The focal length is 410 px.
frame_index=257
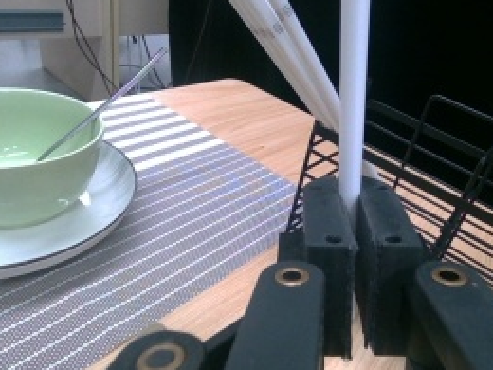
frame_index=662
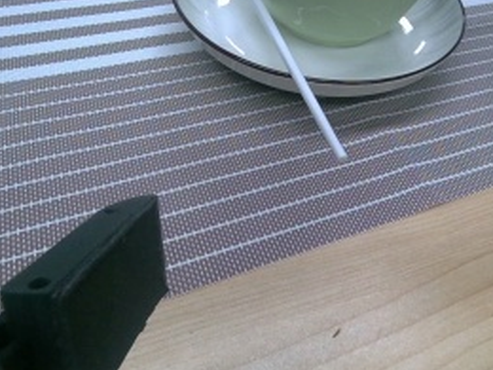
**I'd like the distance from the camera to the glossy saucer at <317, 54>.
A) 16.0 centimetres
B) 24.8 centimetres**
B) 24.8 centimetres

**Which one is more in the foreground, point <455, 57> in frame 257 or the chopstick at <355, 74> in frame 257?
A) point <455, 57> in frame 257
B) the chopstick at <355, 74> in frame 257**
B) the chopstick at <355, 74> in frame 257

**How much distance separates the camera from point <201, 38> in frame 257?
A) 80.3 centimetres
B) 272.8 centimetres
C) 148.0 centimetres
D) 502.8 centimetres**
C) 148.0 centimetres

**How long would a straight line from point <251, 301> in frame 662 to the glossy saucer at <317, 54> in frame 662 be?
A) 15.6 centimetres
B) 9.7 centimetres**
A) 15.6 centimetres

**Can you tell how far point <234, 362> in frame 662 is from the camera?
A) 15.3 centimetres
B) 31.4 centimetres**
A) 15.3 centimetres

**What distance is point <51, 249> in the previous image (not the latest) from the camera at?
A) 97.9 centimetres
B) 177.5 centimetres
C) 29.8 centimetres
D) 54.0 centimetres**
C) 29.8 centimetres

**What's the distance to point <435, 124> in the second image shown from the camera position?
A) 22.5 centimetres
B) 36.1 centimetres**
A) 22.5 centimetres

